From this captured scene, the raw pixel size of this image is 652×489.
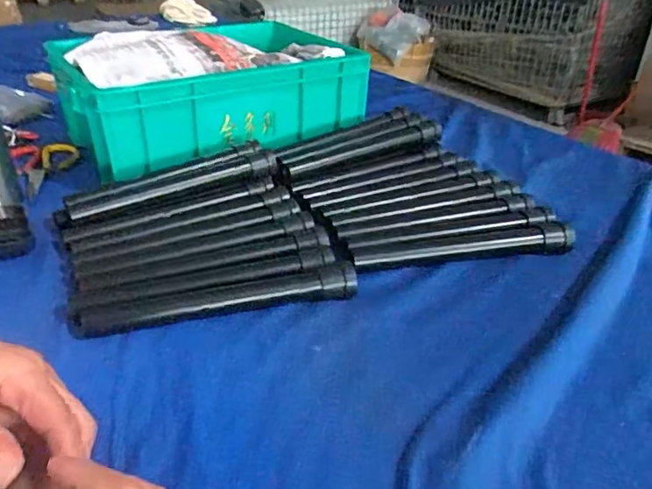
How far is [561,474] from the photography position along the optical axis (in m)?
0.358

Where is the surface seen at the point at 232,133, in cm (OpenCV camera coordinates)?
(-12.6, -14.9, 72.1)

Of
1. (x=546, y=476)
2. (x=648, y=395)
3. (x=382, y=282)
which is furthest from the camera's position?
(x=382, y=282)

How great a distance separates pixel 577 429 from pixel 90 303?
415mm

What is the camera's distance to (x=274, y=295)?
0.499 metres

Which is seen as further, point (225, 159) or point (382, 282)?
point (225, 159)

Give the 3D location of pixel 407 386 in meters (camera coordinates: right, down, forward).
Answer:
(0.064, 0.112, 0.422)

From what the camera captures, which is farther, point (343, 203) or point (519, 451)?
point (343, 203)

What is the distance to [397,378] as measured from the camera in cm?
43.2

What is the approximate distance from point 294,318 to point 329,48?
0.454 metres

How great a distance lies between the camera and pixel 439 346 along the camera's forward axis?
460 millimetres

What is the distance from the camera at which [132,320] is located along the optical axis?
18.58 inches

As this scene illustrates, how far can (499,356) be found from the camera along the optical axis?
17.70 inches

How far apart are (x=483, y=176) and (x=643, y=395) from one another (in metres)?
0.357

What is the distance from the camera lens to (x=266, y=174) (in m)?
0.679

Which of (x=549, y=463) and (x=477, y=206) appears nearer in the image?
(x=549, y=463)

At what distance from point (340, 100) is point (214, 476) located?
0.579 m

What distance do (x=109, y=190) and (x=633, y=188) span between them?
663 mm

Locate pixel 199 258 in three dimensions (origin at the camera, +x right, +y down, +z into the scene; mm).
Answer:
(-129, 15, 544)

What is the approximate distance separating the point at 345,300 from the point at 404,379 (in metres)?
0.111

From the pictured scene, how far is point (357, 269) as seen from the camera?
551 millimetres

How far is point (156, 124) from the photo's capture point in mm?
664

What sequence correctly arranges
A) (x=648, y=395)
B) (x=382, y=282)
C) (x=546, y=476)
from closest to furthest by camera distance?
1. (x=546, y=476)
2. (x=648, y=395)
3. (x=382, y=282)
